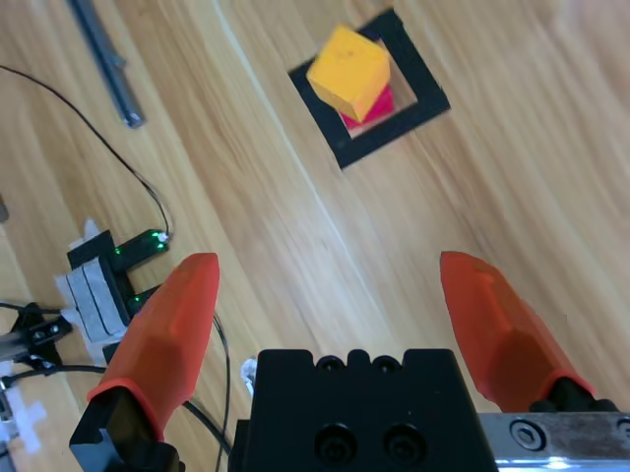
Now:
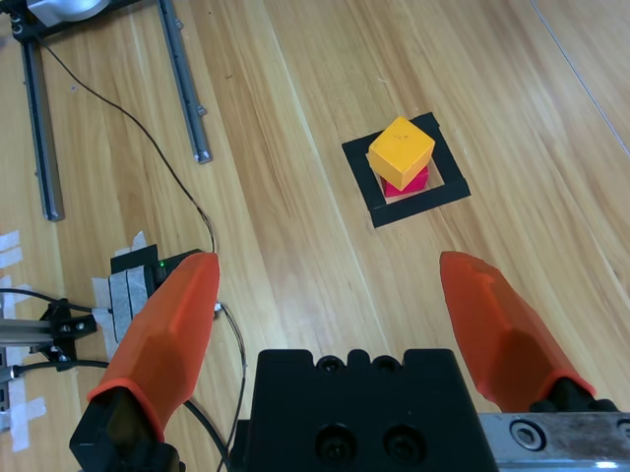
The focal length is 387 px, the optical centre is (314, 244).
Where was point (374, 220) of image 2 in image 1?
[339, 160]
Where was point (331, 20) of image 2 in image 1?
out of view
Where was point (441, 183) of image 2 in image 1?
[413, 99]
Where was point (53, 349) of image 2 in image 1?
[33, 357]
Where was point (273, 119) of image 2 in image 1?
[203, 56]
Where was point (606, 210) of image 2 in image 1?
[627, 96]
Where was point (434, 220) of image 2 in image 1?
[410, 148]
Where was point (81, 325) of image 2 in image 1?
[55, 328]
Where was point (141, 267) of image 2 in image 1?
[96, 259]
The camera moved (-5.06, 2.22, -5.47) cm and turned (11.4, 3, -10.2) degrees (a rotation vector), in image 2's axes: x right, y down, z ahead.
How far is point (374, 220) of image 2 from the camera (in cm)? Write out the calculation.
In image 1: (339, 160)
Lens distortion: small
Without the rotation = (339, 160) rotated by (-11.4, -3, 10.2) degrees = (326, 242)
Shift in x = 326 - 374 = -48 px
Pixels from centre = 326 - 314 = 12 px
Depth = (focal length * move right - pixels from centre * move ahead) / shift = (387 * (-5.06) - 12 * (-5.47)) / (-48) = (-1958.22 - (-65.64)) / (-48) = -1892.58 / (-48) = 39.4 cm
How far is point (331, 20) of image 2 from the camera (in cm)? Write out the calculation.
In image 1: out of view, so can't triangulate
Estimated depth ~ 46.1 cm
